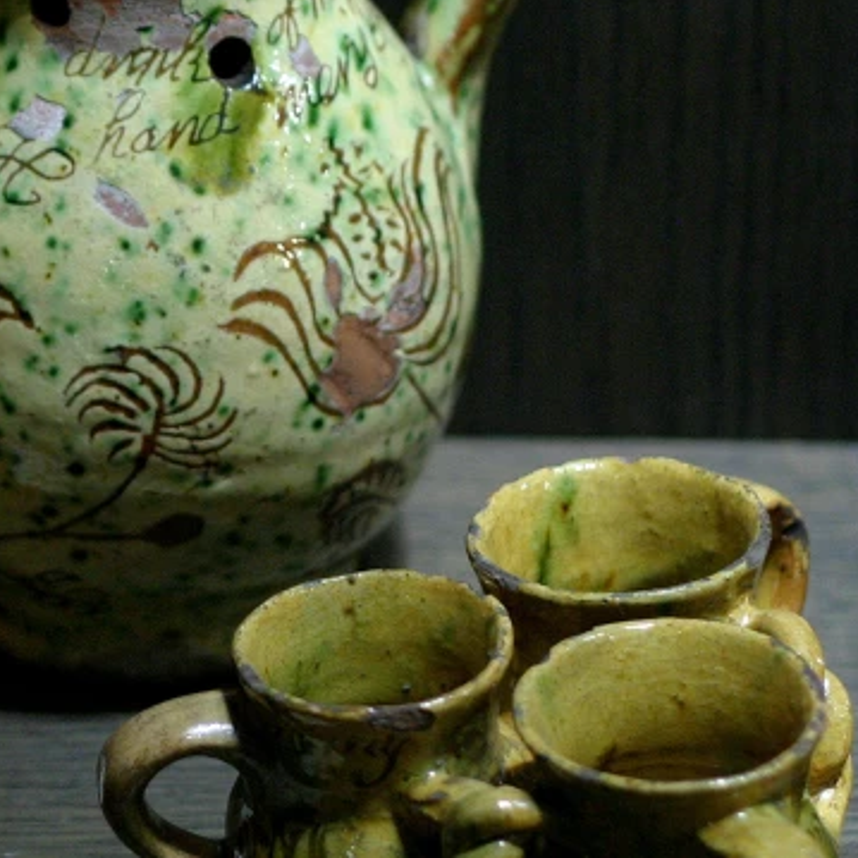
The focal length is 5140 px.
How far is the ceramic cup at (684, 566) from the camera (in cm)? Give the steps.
Opposite edges: (465, 534), (855, 716)
Real size ≈ 9.4 cm
Size in the image = √((855 − 465)² + (716 − 534)²) = 430 px
Depth = focal length × real size ÷ size in the image = 5140 × 9.4 ÷ 430 = 112.4 cm
